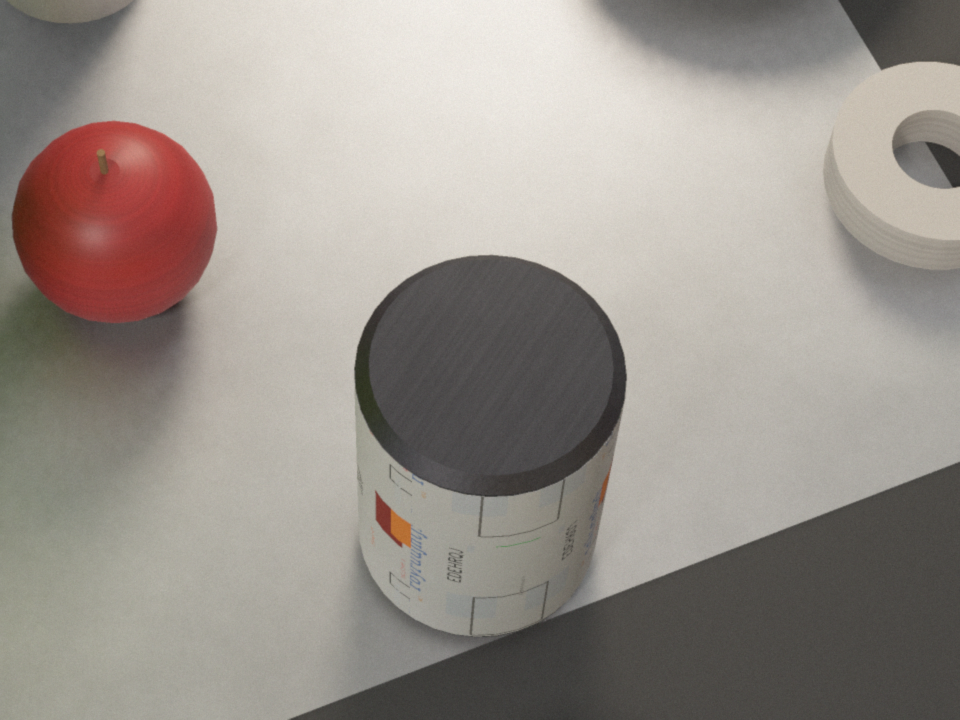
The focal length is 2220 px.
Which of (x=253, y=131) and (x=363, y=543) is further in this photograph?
(x=253, y=131)

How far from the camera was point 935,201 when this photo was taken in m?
0.736

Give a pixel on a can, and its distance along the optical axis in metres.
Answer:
(484, 441), 0.586 metres

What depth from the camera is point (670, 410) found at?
717mm

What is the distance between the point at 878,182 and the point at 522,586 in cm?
19.8

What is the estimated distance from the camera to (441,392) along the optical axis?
593 millimetres

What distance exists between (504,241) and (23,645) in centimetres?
20.7

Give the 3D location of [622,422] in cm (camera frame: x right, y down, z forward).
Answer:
(4.6, 2.0, 71.4)

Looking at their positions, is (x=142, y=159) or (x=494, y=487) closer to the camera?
(x=494, y=487)

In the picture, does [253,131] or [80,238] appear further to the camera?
[253,131]

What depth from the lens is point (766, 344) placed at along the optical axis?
73.0 cm

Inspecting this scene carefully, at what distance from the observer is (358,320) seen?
0.728 m

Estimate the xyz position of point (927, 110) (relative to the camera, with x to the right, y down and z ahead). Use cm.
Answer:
(15.2, -8.5, 75.4)

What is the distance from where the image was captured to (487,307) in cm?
60.6

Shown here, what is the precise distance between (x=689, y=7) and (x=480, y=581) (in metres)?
0.259

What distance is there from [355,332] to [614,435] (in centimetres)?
15.0

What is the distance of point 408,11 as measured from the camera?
78.9 cm

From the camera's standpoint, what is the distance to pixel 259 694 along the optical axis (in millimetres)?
666
